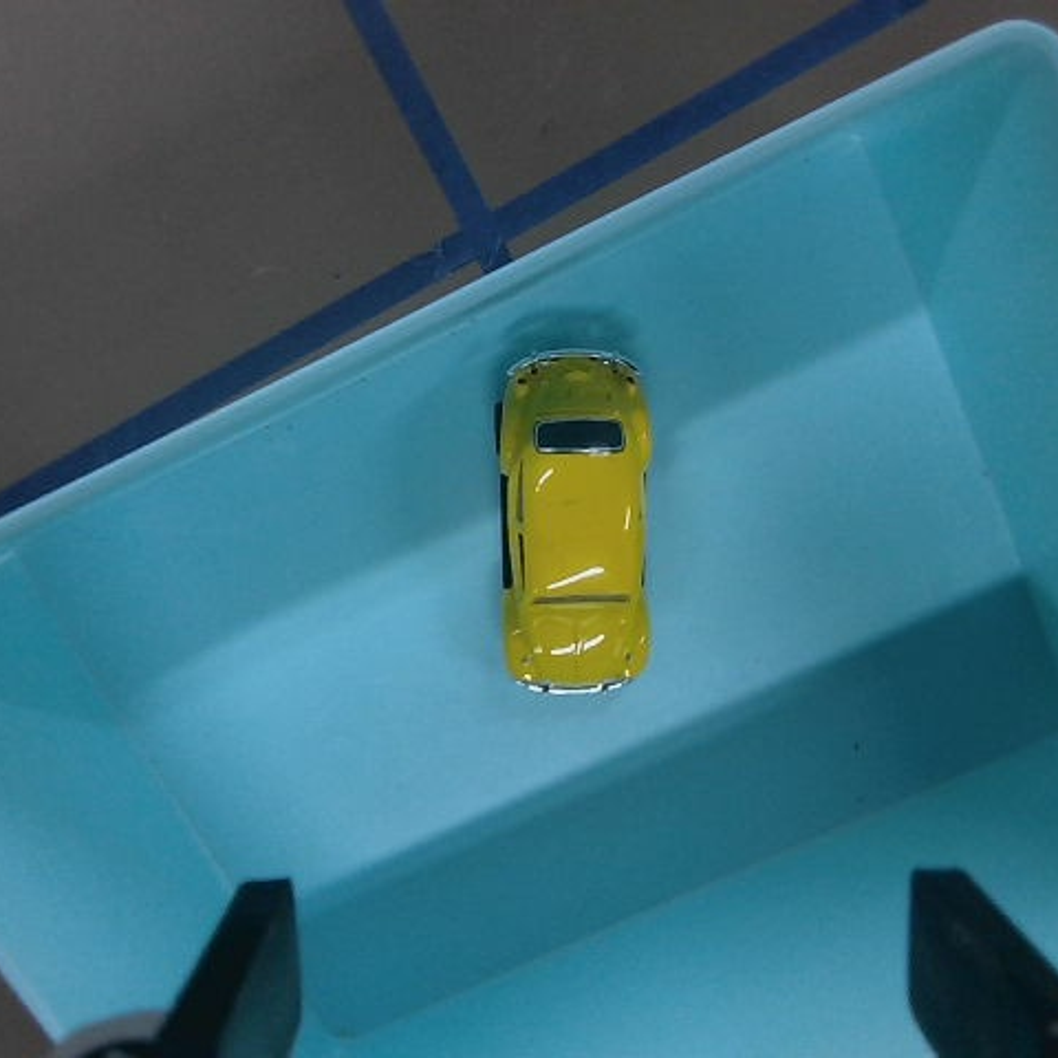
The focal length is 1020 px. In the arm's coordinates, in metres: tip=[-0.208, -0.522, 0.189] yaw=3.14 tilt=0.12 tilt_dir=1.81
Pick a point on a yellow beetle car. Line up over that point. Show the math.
Yellow beetle car: at (571, 413)
Where the gripper would land: (546, 614)
Error right in the picture ~ 0.009 m
Error up in the picture ~ 0.062 m
Picture right, in the arm's axes = (cos(yaw), sin(yaw)) = (cos(3.14), sin(3.14)) = (-1.000, 0.002)
Picture up, in the arm's axes = (-sin(yaw), cos(yaw)) = (-0.002, -1.000)
Move = error right * picture right + error up * picture up = 0.009 * (-1.000, 0.002) + 0.062 * (-0.002, -1.000) = (-0.009, -0.062) m
Target = tip + move = (-0.208, -0.522) + (-0.009, -0.062) = (-0.217, -0.584) m
Distance to move = sqrt((-0.009)**2 + (-0.062)**2) = 0.063 m
Lined up before moving (within 0.02 m)? 0.063 >= 0.02, so no
